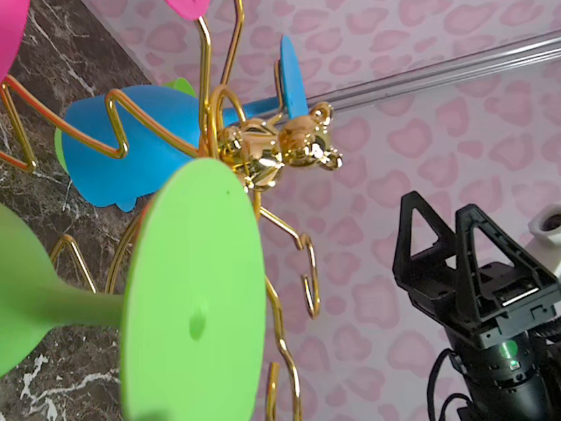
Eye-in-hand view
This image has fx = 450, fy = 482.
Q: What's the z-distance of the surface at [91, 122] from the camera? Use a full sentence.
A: Measured from the camera, the surface at [91, 122] is 12.2 inches away.
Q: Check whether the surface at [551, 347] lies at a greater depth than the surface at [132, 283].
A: yes
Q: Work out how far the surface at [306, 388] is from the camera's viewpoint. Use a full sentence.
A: The surface at [306, 388] appears at a camera distance of 34.4 inches.
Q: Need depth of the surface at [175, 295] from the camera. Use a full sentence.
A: The camera sees the surface at [175, 295] at a depth of 3.6 inches.
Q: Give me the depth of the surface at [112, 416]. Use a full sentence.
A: The range from the camera to the surface at [112, 416] is 21.5 inches.
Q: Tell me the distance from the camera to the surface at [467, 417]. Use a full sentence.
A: The surface at [467, 417] lies at roughly 19.3 inches from the camera.
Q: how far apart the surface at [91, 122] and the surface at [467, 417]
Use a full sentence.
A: The vector from the surface at [91, 122] to the surface at [467, 417] has a length of 16.8 inches.
